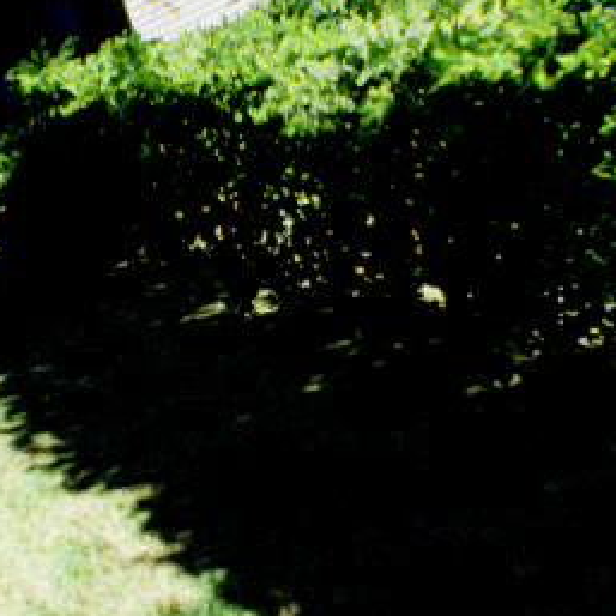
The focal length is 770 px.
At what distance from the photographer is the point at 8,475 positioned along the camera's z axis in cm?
731

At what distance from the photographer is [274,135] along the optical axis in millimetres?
7070

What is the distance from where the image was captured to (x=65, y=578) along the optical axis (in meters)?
5.88

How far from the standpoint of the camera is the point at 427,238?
644 centimetres

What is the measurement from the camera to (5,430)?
809 centimetres

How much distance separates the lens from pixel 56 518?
6.57 metres

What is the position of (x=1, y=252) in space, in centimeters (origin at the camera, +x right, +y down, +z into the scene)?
(-401, -67, 967)

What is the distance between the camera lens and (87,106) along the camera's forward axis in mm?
9547

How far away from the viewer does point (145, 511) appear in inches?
253

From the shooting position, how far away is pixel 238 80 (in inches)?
291
